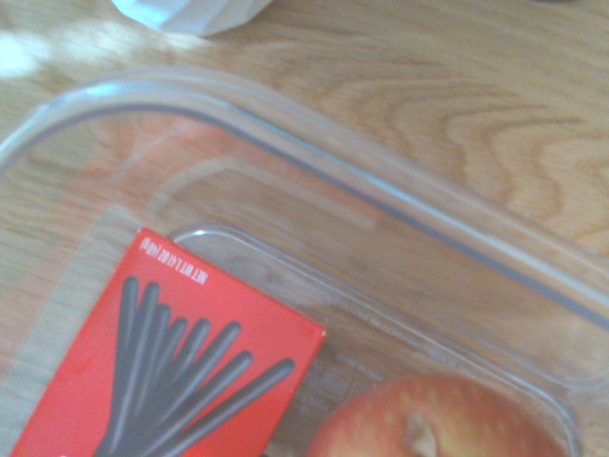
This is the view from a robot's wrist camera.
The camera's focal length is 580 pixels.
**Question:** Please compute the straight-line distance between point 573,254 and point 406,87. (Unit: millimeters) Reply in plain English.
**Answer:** I'd say 75 mm.

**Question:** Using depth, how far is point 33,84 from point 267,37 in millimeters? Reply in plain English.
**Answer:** About 78 mm, straight-line.

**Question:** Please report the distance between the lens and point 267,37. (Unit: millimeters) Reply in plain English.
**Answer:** It's 192 mm away.

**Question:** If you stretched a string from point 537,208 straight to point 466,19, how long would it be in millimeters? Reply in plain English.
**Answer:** Around 67 mm, point to point.

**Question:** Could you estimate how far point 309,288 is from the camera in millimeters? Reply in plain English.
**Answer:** 183 mm.

